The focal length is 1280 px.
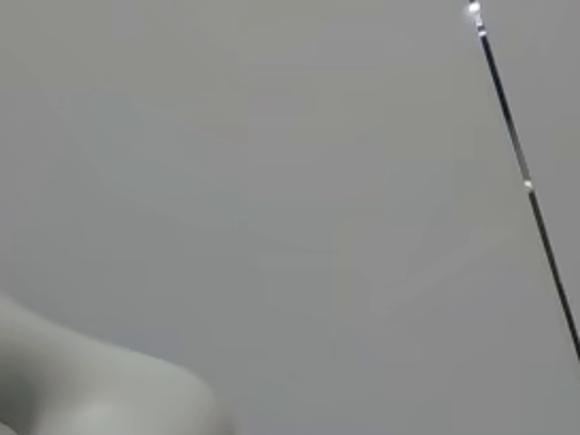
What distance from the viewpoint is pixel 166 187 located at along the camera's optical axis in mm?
861

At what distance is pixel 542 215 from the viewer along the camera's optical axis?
32.28 inches

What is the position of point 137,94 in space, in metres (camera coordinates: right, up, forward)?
(-0.101, 0.082, 0.863)

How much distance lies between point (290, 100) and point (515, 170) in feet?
0.507

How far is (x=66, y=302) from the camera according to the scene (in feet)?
2.865

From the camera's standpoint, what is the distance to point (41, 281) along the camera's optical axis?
876 millimetres

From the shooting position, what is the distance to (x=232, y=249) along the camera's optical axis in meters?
0.854

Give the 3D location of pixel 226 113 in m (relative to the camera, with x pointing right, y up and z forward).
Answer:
(-0.042, 0.069, 0.854)

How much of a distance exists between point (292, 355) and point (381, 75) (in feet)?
0.633

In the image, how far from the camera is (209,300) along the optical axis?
0.857 metres

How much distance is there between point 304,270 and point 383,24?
0.556 ft

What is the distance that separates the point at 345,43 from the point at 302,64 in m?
0.031

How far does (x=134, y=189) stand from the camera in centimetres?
86.5

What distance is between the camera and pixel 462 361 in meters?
0.829

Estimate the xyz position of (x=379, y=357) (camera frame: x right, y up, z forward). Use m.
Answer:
(0.058, -0.092, 0.838)

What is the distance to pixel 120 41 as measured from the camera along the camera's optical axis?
0.865 metres

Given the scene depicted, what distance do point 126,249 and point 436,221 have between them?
20.7 centimetres

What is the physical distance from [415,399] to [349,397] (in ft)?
0.142
